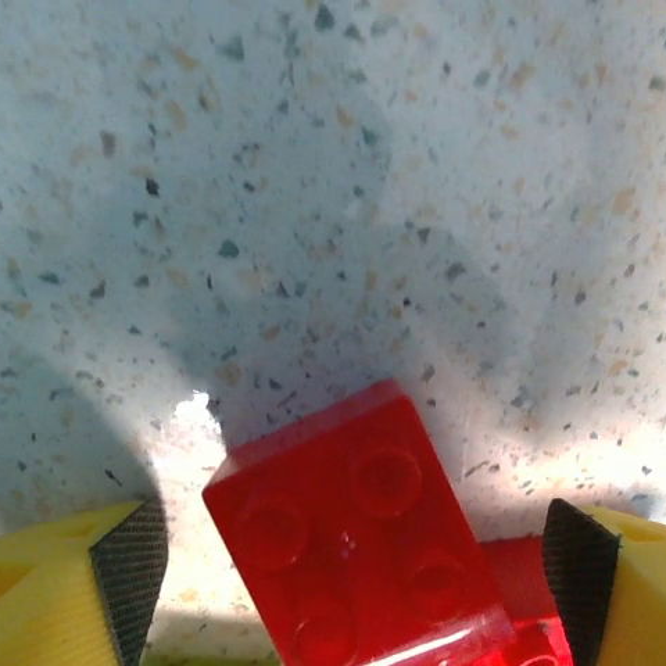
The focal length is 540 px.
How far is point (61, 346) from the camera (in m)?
0.078
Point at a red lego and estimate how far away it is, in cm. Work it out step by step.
Position in the image: (340, 521)
Opposite edges: (255, 601), (459, 505)
Size in pixels = √((459 − 255)² + (601 − 505)²) = 225 px
Actual size ≈ 3.1 cm
Distance from the camera = focal length × actual size ÷ size in pixels = 540 × 3.1 ÷ 225 = 7.4 cm
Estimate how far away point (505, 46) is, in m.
0.072
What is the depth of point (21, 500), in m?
0.087
